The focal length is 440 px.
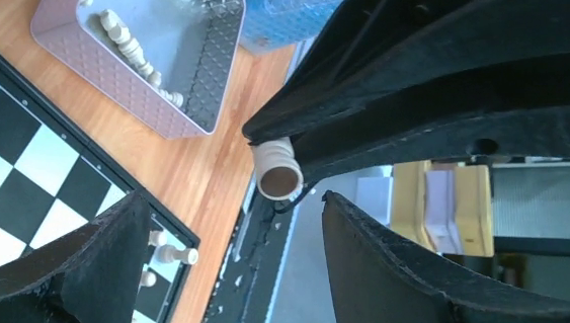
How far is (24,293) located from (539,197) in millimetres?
5125

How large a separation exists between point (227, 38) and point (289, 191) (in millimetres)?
329

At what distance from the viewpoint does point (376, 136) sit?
0.545 ft

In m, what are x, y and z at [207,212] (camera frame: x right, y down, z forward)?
(-0.085, 0.054, 0.470)

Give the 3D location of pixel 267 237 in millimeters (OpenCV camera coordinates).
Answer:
(-24, 98, 576)

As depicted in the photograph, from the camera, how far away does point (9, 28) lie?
10.93 inches

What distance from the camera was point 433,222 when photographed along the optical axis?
32.98 inches

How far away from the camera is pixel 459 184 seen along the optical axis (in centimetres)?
85.4

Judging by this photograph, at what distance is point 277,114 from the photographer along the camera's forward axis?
0.165 m

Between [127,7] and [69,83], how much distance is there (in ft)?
0.316

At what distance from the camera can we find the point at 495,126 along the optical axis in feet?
0.493

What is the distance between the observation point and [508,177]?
15.610 ft

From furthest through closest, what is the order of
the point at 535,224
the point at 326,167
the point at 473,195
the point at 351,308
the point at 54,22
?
the point at 535,224
the point at 473,195
the point at 54,22
the point at 326,167
the point at 351,308

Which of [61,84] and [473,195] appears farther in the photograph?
[473,195]

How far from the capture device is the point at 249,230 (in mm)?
547

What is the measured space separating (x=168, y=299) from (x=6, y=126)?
20.3 cm

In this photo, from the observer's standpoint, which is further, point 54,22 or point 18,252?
point 54,22

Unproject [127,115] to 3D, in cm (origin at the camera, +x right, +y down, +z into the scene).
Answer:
(-13.9, -4.0, 37.1)

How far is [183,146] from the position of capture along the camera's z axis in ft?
1.440

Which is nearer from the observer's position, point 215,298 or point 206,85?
point 206,85

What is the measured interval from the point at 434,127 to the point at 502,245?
4.800 metres

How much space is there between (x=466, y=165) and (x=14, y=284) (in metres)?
0.906

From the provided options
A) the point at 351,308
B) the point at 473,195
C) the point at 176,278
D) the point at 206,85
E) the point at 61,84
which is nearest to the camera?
the point at 351,308
